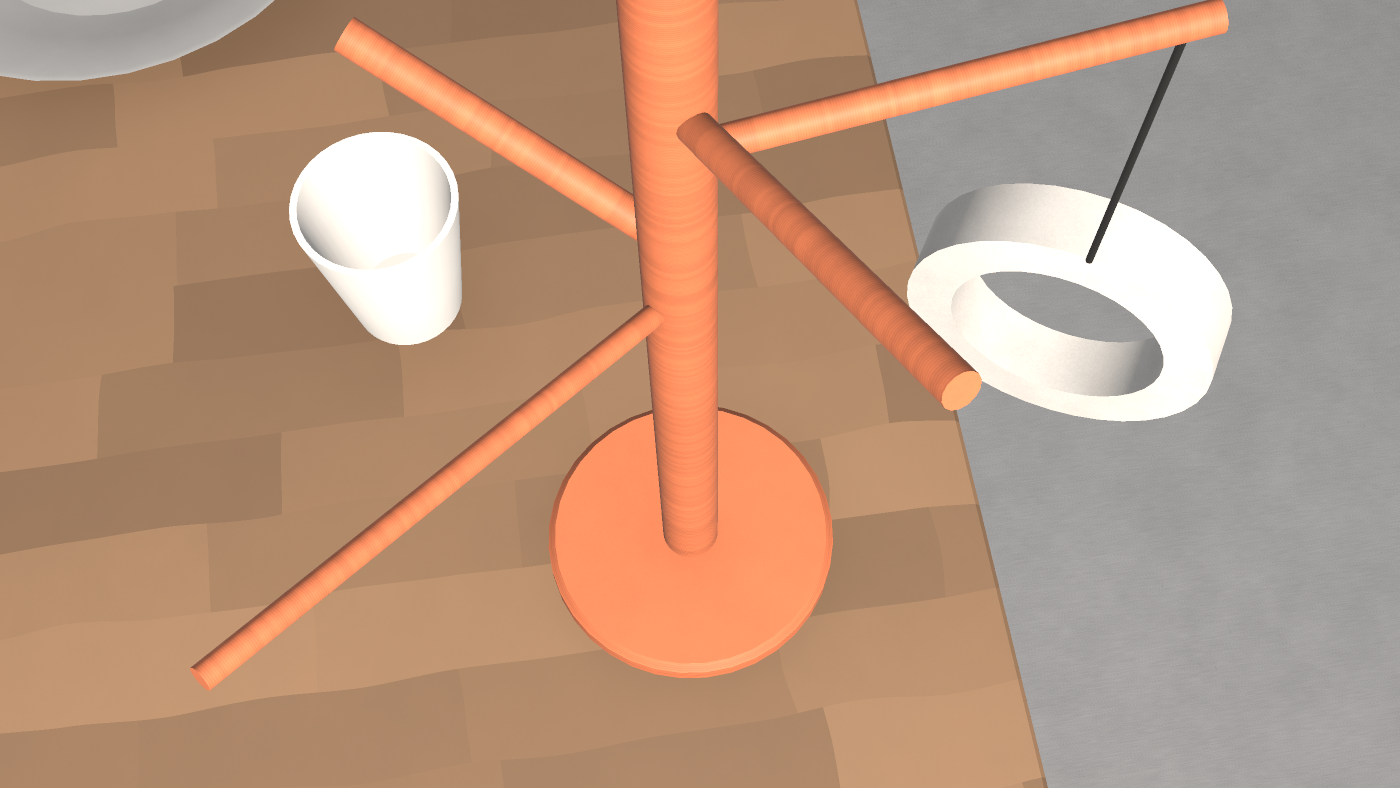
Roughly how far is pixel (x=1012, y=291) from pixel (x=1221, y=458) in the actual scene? 26.5 cm
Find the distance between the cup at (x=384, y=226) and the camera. 70.1 cm
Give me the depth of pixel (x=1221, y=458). 154.7 cm
